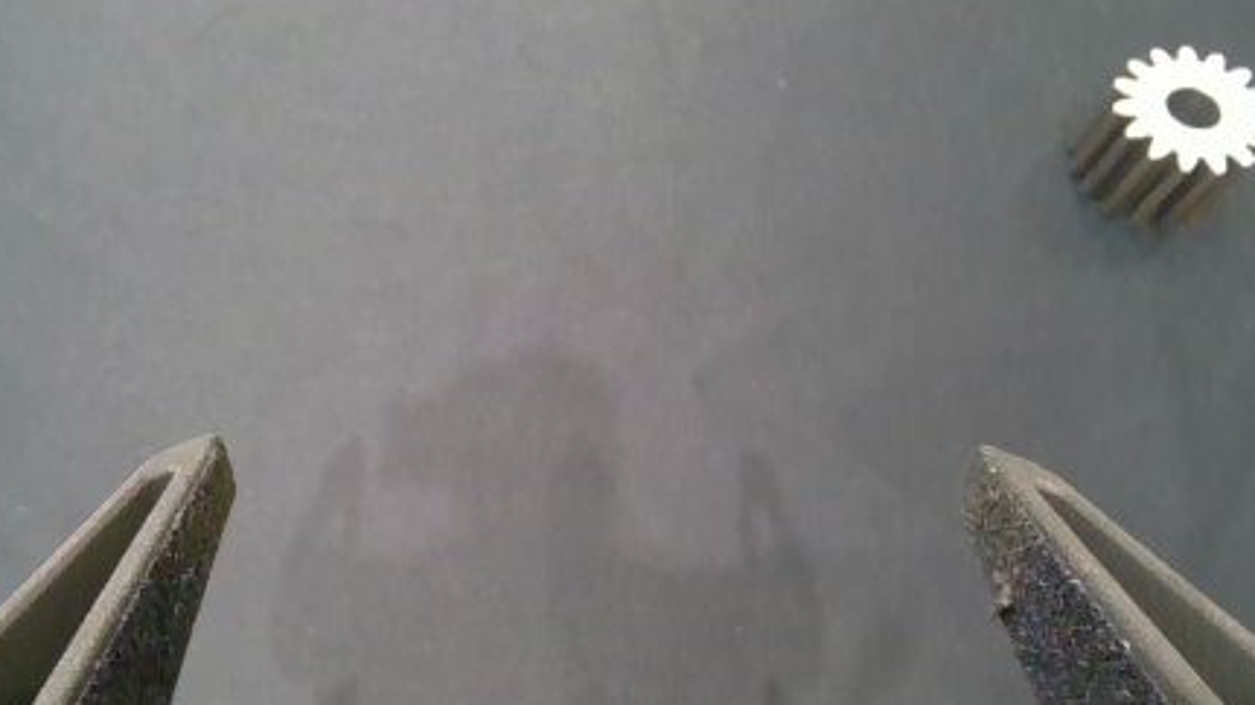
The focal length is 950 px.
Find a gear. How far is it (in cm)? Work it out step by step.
Pixel: (1174, 138)
Opposite edges: (1115, 82), (1218, 185)
Apparent size = √((1218 - 1115)² + (185 - 82)²) = 146 px
Actual size ≈ 3.9 cm
Distance = focal length × actual size / apparent size = 950 × 3.9 / 146 = 25.4 cm
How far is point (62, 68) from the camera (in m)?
0.297
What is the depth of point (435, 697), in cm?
23.0
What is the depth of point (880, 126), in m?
0.287
